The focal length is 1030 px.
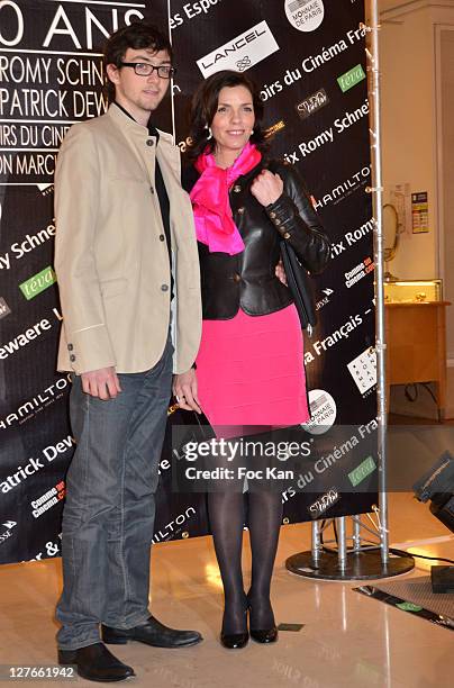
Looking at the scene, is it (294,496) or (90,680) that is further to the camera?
(294,496)

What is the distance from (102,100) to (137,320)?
872 millimetres

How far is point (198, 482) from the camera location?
335 cm

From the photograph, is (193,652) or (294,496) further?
(294,496)

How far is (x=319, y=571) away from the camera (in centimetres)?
360

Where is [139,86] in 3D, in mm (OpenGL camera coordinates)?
(-224, 663, -2650)

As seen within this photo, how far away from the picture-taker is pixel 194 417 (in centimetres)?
321

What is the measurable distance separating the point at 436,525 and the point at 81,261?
2.32 metres

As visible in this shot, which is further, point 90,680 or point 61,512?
point 61,512

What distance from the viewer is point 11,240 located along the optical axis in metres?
3.06

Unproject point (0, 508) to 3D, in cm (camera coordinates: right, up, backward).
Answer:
(-68, -50, -312)

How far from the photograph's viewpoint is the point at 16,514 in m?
3.14

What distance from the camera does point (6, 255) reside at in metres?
3.05

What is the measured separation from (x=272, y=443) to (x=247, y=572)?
890 millimetres

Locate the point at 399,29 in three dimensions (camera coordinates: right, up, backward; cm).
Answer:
(129, 234, -768)

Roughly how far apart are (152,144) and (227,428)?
80 centimetres

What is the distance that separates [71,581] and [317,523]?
4.09 feet

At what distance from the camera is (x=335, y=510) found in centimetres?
363

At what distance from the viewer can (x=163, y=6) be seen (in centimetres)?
321

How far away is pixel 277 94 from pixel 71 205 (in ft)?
3.74

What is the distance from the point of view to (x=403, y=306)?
715 cm
